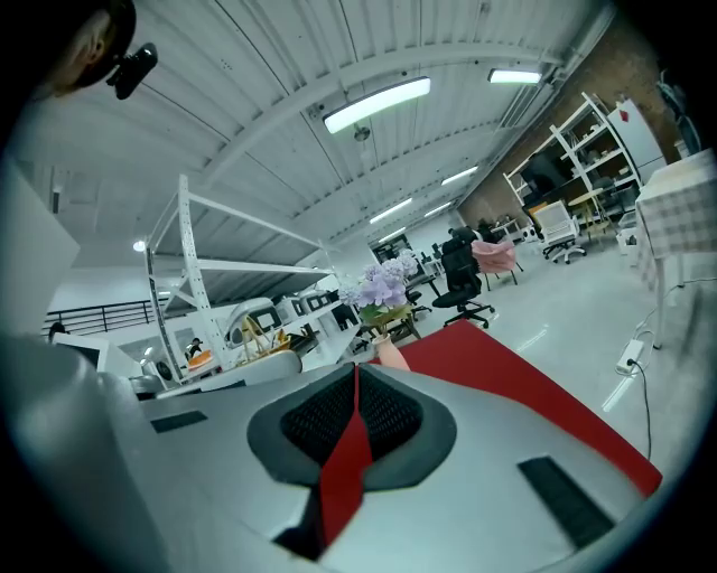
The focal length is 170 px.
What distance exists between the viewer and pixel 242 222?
1053mm

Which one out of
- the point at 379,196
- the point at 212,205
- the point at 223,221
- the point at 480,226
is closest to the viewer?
the point at 212,205

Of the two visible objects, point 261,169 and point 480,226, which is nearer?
point 261,169

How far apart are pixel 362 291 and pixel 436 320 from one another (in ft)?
8.340

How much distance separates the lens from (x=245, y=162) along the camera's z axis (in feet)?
4.869

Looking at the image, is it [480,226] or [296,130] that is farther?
[480,226]

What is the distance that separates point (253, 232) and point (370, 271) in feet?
4.414

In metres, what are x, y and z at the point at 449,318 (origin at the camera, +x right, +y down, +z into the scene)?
(1.332, 0.525, 2.300)

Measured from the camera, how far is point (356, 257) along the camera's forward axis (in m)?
5.072

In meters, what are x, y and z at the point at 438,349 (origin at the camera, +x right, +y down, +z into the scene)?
(0.223, 0.189, 0.436)

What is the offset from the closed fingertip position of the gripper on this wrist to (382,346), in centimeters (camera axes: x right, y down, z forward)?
(5.9, 9.1, 26.1)

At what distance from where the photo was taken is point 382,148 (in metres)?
2.292

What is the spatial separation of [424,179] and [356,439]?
16.271 feet

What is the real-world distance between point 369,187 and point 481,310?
3.049 metres

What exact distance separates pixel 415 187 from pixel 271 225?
4.169 metres

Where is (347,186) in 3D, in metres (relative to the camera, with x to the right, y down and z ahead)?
(-0.216, -1.789, 2.880)

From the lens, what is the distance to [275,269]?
111.6 cm

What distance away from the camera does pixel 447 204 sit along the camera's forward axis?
4730mm

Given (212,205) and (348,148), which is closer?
(212,205)

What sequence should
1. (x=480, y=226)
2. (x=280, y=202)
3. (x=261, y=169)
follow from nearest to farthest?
(x=261, y=169), (x=280, y=202), (x=480, y=226)

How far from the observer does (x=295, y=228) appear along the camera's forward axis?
10.055 feet

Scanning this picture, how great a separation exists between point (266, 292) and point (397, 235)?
4.430m

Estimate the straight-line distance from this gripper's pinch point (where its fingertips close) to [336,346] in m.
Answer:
1.666

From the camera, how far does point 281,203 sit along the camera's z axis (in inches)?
99.24

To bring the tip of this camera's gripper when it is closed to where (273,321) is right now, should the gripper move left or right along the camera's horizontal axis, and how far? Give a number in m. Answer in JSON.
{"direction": "left", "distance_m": 0.549}

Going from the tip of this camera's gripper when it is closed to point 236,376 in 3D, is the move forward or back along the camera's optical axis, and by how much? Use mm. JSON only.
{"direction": "back", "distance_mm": 24}

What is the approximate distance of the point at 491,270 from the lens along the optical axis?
7.513ft
